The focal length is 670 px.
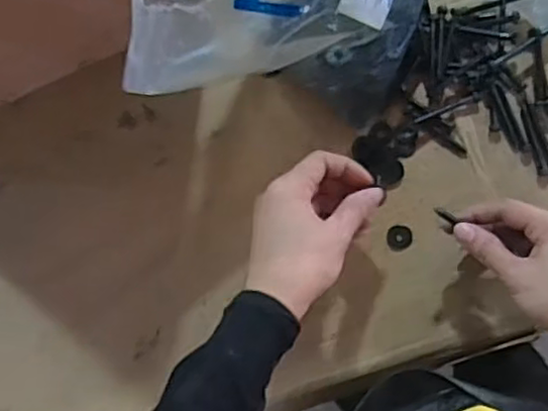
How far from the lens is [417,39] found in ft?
1.803

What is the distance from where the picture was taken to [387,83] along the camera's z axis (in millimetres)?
554

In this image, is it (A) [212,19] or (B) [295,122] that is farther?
(B) [295,122]

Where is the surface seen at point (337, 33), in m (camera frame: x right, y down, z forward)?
(0.050, -0.129, 0.511)

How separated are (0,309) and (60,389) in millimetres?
86

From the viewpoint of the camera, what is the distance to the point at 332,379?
54.0 cm

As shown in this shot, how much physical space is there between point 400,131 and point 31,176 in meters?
0.320

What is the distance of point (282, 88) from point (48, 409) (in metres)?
0.329

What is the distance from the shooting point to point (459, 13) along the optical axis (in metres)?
0.555

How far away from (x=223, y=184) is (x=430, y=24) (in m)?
0.219

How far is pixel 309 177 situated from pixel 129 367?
23.1 centimetres

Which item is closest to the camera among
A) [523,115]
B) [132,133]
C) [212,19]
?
[212,19]

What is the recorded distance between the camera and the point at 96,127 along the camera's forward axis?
61.8 cm

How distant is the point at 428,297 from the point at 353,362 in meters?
0.080

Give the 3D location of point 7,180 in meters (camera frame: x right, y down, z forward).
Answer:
(-0.223, -0.020, 0.632)

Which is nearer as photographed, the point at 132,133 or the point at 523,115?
the point at 523,115

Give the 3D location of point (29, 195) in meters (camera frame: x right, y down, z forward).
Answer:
(-0.202, -0.007, 0.624)

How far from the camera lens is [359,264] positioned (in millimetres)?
547

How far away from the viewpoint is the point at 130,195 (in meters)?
0.598

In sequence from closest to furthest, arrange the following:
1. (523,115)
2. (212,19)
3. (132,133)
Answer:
(212,19)
(523,115)
(132,133)

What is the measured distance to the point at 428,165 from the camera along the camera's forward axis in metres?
0.545

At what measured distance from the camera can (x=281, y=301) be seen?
0.429 meters
